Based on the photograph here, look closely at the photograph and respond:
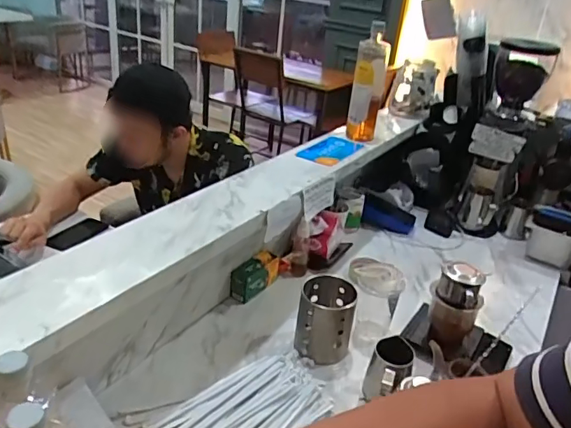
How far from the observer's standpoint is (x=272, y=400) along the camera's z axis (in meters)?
0.748

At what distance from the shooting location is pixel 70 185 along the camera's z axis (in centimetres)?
143.4

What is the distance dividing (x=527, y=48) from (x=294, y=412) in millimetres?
1189

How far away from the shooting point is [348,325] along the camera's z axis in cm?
83.8

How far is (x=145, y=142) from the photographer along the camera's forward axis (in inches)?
48.07

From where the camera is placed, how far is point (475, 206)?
1.307 m

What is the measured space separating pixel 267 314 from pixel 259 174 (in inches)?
11.40

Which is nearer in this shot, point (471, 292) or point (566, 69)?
point (471, 292)

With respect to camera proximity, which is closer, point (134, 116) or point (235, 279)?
point (235, 279)

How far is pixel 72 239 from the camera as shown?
4.694ft

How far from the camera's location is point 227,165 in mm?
1285

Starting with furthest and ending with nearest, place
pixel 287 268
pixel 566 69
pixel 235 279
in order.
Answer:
pixel 566 69 → pixel 287 268 → pixel 235 279

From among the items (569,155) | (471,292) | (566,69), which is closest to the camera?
(471,292)

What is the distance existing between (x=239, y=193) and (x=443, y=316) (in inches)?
16.99

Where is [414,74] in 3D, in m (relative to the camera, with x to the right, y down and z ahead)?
(0.355, -0.385, 1.359)

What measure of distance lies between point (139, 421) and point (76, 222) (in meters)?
0.884

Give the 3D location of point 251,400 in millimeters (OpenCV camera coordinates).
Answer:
(-51, 282, 743)

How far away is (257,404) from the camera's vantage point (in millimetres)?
740

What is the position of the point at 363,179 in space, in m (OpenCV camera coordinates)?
(0.210, -0.092, 1.329)

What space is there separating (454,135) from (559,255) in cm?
39.5

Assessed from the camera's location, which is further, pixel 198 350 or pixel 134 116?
pixel 134 116

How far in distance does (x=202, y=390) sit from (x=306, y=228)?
44.7cm

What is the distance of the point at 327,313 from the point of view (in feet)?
2.659
